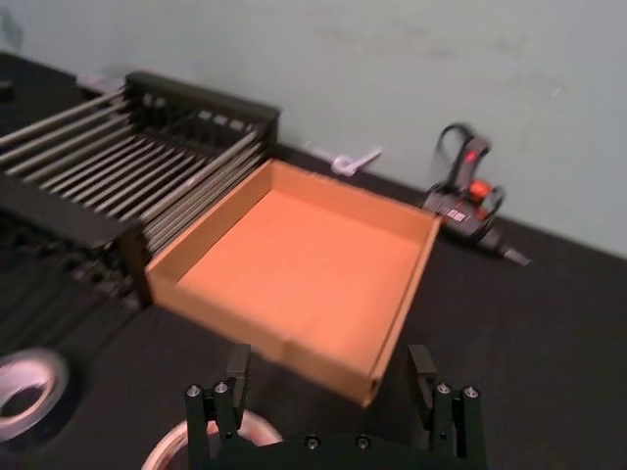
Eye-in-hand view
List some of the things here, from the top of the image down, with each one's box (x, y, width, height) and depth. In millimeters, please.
- black power tool: [422, 123, 108, 142], 405 mm
- white plastic part: [304, 143, 79, 33], 505 mm
- cardboard box: [148, 161, 291, 244], 369 mm
- roll of tape: [0, 349, 72, 100], 236 mm
- roll of tape: [142, 410, 140, 60], 256 mm

